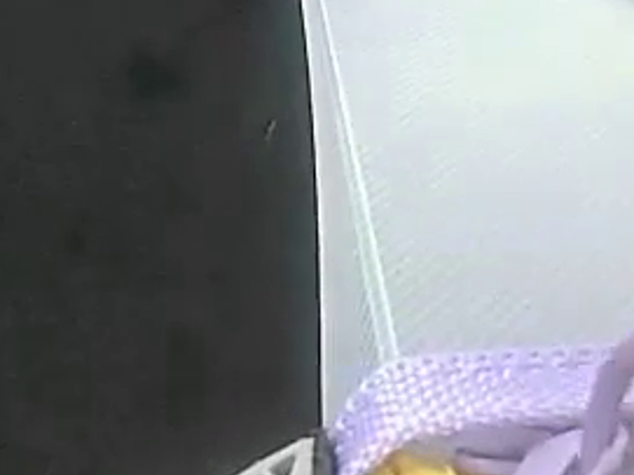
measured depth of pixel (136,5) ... 11.2 inches.
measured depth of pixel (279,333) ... 8.8 inches.
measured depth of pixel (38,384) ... 8.9 inches.
